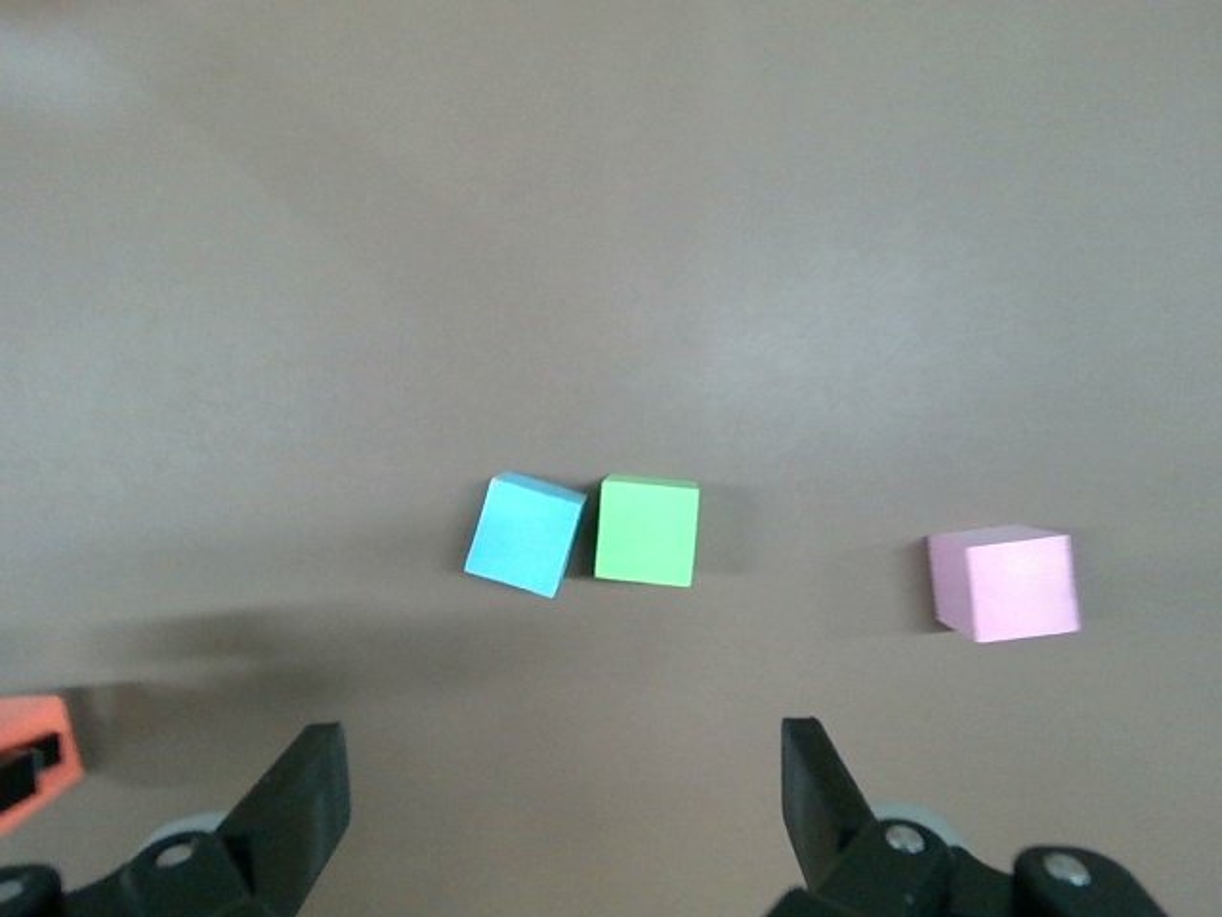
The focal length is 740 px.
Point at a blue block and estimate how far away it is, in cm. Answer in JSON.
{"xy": [527, 520], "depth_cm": 45.3}
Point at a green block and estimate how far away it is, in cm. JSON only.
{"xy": [646, 514], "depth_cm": 44.9}
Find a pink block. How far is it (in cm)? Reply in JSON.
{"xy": [1003, 581], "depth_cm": 44.8}
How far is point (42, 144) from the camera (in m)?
0.515
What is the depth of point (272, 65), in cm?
50.7
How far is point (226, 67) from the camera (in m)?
0.508
